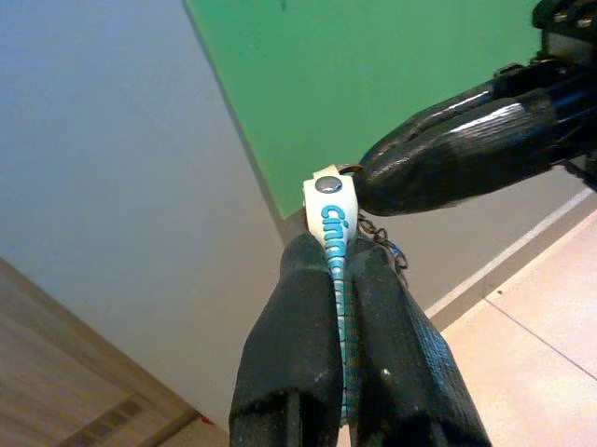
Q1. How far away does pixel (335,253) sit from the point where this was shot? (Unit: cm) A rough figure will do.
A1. 9 cm or so.

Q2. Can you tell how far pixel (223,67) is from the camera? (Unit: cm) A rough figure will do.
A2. Roughly 38 cm from the viewpoint.

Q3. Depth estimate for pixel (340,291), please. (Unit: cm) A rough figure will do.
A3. The depth is 8 cm.

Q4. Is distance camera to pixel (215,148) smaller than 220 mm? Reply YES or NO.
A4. NO.

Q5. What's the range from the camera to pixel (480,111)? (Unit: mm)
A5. Maybe 113 mm.

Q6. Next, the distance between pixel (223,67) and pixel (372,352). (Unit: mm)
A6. I'd say 380 mm.

